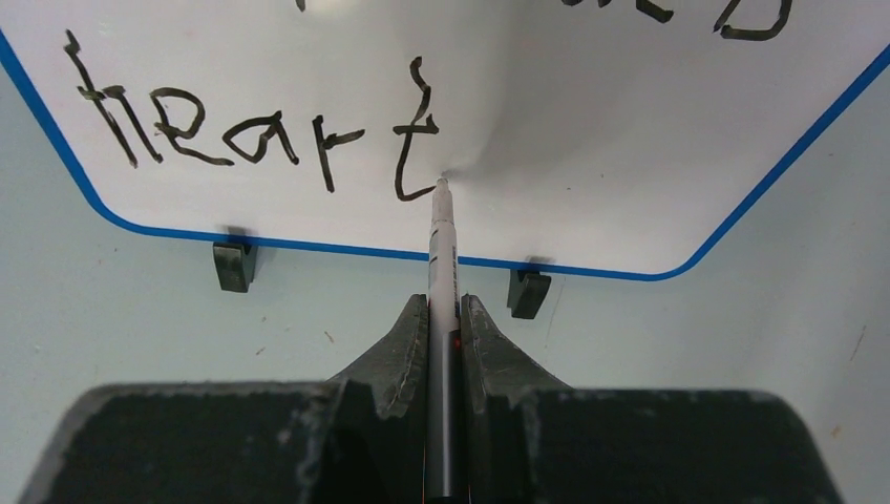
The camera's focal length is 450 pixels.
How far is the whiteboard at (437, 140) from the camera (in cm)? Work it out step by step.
True size ≈ 30.2 cm
Opposite edges: (50, 140), (812, 140)
Size in the image = 812 − 50 = 762 px
Depth = focal length × true size / size in the image = 450 × 30.2 / 762 = 17.8 cm
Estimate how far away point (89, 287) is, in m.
0.233
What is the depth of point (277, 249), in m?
0.245
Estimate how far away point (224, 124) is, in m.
0.171
